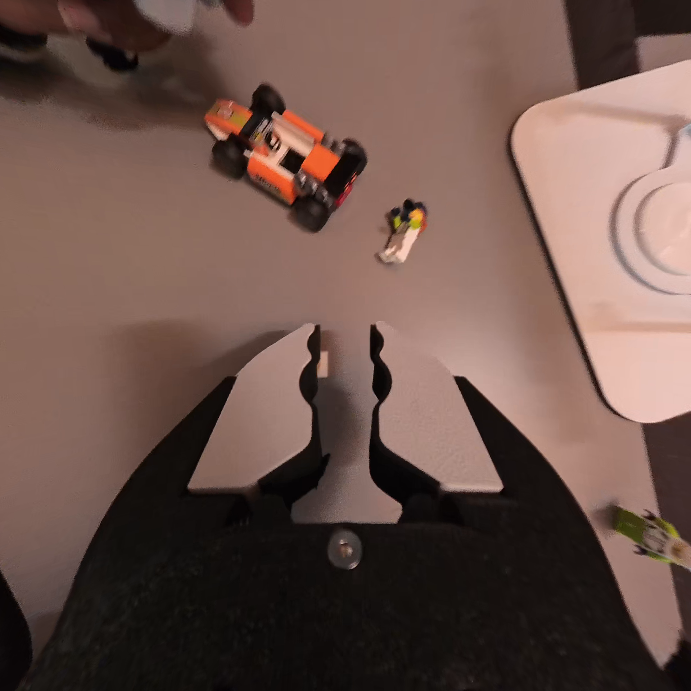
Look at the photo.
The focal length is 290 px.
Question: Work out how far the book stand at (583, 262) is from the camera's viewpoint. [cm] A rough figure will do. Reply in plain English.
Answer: The camera sees the book stand at (583, 262) at a depth of 19 cm.

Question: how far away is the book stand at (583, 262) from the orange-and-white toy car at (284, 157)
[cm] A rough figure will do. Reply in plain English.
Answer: distance from the orange-and-white toy car at (284, 157) to the book stand at (583, 262) is roughly 21 cm

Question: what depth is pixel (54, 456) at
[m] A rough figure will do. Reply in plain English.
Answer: The z-distance from the camera to pixel (54, 456) is 0.18 m.

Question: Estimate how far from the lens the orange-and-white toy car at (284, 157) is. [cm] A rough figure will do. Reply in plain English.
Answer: The z-distance from the camera to the orange-and-white toy car at (284, 157) is 19 cm.

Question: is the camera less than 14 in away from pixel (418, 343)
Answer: yes

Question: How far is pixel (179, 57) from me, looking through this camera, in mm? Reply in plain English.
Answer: The distance from the camera to pixel (179, 57) is 202 mm.

